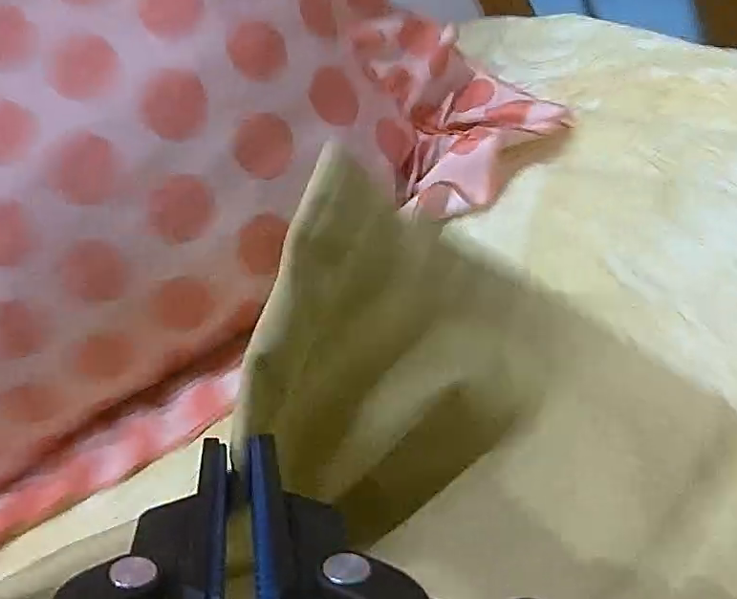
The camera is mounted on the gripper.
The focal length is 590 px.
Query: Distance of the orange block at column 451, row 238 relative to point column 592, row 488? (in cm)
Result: I don't see the orange block anywhere in the frame.
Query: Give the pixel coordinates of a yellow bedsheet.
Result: column 717, row 305
